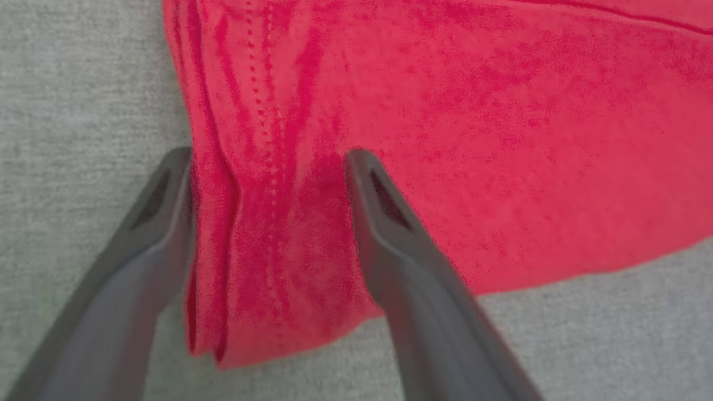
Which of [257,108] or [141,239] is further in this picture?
[257,108]

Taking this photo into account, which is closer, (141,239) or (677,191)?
(141,239)

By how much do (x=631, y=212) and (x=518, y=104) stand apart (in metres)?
0.046

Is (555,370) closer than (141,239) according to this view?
No

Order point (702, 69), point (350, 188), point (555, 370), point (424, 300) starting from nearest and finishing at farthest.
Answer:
point (424, 300), point (350, 188), point (555, 370), point (702, 69)

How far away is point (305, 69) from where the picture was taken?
0.370 ft

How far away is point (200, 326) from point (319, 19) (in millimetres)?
77

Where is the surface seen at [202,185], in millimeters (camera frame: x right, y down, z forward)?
(-34, -3, 102)

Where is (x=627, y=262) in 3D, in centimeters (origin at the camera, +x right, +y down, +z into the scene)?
(7.5, 1.7, 14.7)

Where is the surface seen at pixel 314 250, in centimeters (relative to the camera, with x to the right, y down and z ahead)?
(-1.0, 1.1, 11.4)

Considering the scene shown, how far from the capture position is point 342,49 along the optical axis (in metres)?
0.118

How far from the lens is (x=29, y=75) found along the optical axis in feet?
0.305

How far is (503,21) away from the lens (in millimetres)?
133

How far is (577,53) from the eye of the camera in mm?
143

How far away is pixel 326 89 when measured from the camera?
11.5 cm

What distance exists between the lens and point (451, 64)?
0.424ft

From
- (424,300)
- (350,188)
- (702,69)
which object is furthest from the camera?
(702,69)

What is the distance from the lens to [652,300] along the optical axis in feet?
0.484

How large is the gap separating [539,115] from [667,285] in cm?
6.0

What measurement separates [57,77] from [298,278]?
2.79 inches

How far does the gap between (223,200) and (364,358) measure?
4.8cm

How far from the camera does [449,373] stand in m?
0.069
